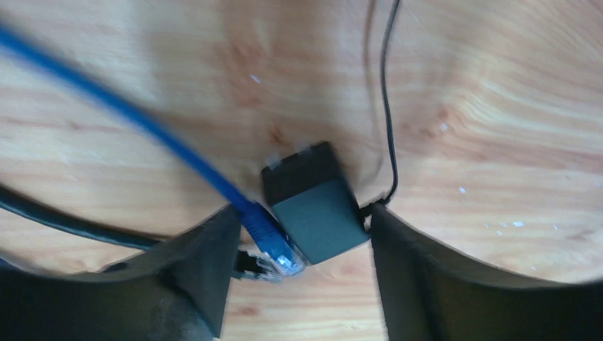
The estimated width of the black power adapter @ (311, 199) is 33 millimetres.
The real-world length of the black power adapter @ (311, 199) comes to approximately 52 millimetres.
